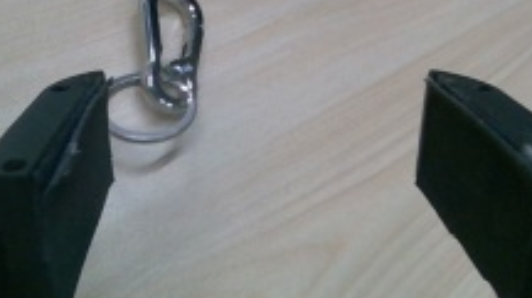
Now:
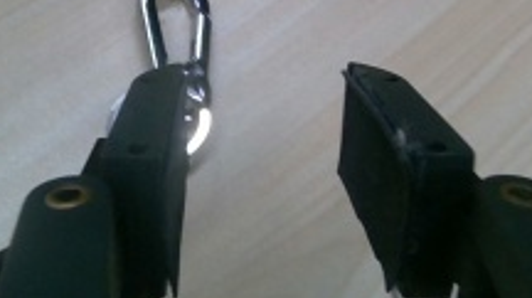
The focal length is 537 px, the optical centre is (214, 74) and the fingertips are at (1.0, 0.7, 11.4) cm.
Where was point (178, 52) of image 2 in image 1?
[170, 53]
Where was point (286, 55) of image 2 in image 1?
[268, 73]
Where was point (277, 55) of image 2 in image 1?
[259, 72]
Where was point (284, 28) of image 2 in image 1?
[267, 51]
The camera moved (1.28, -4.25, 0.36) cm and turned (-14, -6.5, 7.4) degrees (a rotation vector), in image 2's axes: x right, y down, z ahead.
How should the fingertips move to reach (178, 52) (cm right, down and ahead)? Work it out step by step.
Match in image 1: (170, 53)
Lens distortion: small
Corrected for the turn = (170, 53) rotated by (14, 6.5, -7.4) degrees = (219, -80)
Parallax in y = -80 − 52 = -132 px
Pixels from centre = -80 − 74 = -154 px
Depth = (focal length × move down − pixels from centre × move ahead) ÷ parallax = (537 × (-4.25) − (-154) × 0.36) ÷ (-132) = (-2282.25 − (-55.44)) ÷ (-132) = -2226.81 ÷ (-132) = 16.9 cm
Right of the camera = (x − centre x) × depth ÷ focal length = (178 − 214) × 16.9 ÷ 537 = -1.1 cm
Down from the camera = (y − centre y) × depth ÷ focal length = (52 − 74) × 16.9 ÷ 537 = -0.7 cm
From the fingertips = (right, down, depth) − fingertips = (-1.1, -0.7, 16.9) − (1.0, 0.7, 11.4) = (-2.1, -1.4, 5.5) cm
Is that point where the fingertips would close? no
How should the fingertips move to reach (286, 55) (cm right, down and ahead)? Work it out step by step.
Match in image 1: (268, 73)
Lens distortion: small
Corrected for the turn = (268, 73) rotated by (14, 6.5, -7.4) degrees = (324, -74)
Parallax in y = -74 − 55 = -129 px
Pixels from centre = -74 − 74 = -148 px
Depth = (focal length × move down − pixels from centre × move ahead) ÷ parallax = (537 × (-4.25) − (-148) × 0.36) ÷ (-129) = (-2282.25 − (-53.28)) ÷ (-129) = -2228.97 ÷ (-129) = 17.3 cm
Right of the camera = (x − centre x) × depth ÷ focal length = (286 − 214) × 17.3 ÷ 537 = 2.3 cm
Down from the camera = (y − centre y) × depth ÷ focal length = (55 − 74) × 17.3 ÷ 537 = -0.6 cm
From the fingertips = (right, down, depth) − fingertips = (2.3, -0.6, 17.3) − (1.0, 0.7, 11.4) = (1.3, -1.3, 5.9) cm
Is that point where the fingertips would close? no
